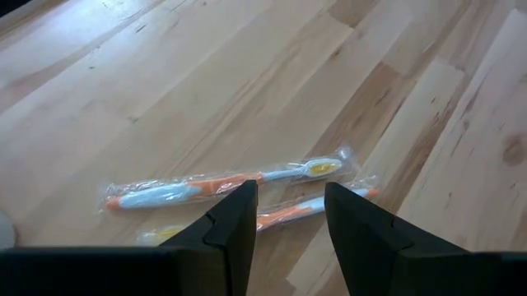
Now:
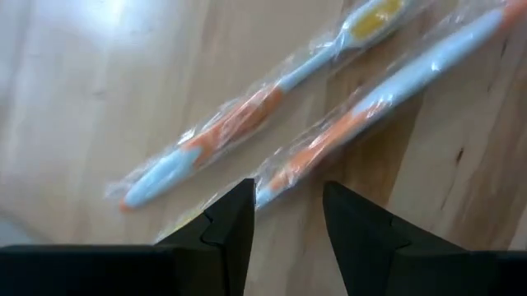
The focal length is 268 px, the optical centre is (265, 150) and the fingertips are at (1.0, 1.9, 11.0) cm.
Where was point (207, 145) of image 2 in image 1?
[208, 189]
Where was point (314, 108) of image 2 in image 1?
[277, 196]
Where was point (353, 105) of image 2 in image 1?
[298, 203]
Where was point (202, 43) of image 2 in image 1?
[228, 130]
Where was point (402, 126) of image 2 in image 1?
[314, 225]
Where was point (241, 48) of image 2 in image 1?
[250, 146]
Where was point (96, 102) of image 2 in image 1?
[126, 124]
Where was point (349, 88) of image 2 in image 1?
[296, 195]
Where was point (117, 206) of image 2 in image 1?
[106, 202]
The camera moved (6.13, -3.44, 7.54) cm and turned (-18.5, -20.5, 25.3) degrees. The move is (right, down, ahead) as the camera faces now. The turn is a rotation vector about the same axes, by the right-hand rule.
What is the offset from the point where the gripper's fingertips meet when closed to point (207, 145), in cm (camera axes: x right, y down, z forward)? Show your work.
Same point in image 1: (208, 189)
Lens distortion: small
Without the rotation = (208, 189) rotated by (18.5, 20.5, -25.3) degrees = (306, 103)
Disparity in x = 306 − 207 = 99 px
Pixels from centre = 306 − 265 = 41 px
Depth = (focal length × move right − pixels from centre × move ahead) ÷ disparity = (268 × 6.13 − 41 × 7.54) ÷ 99 = (1642.84 − 309.14) ÷ 99 = 1333.7 ÷ 99 = 13.5 cm
Right of the camera = (x − centre x) × depth ÷ focal length = (207 − 265) × 13.5 ÷ 268 = -2.9 cm
Down from the camera = (y − centre y) × depth ÷ focal length = (145 − 150) × 13.5 ÷ 268 = -0.3 cm
Offset = (right, down, depth) − fingertips = (-2.9, -0.3, 13.5) − (1.0, 1.9, 11.0) = (-3.9, -2.2, 2.5) cm
Is that point where the fingertips would close? no
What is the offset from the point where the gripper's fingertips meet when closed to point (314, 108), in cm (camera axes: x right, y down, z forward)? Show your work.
Same point in image 1: (277, 196)
Lens distortion: small
Without the rotation = (277, 196) rotated by (18.5, 20.5, -25.3) degrees = (378, 78)
Disparity in x = 378 − 314 = 64 px
Pixels from centre = 378 − 265 = 113 px
Depth = (focal length × move right − pixels from centre × move ahead) ÷ disparity = (268 × 6.13 − 113 × 7.54) ÷ 64 = (1642.84 − 852.02) ÷ 64 = 790.82 ÷ 64 = 12.4 cm
Right of the camera = (x − centre x) × depth ÷ focal length = (314 − 265) × 12.4 ÷ 268 = 2.3 cm
Down from the camera = (y − centre y) × depth ÷ focal length = (108 − 150) × 12.4 ÷ 268 = -1.9 cm
Offset = (right, down, depth) − fingertips = (2.3, -1.9, 12.4) − (1.0, 1.9, 11.0) = (1.3, -3.8, 1.4) cm
Is that point where the fingertips would close? no
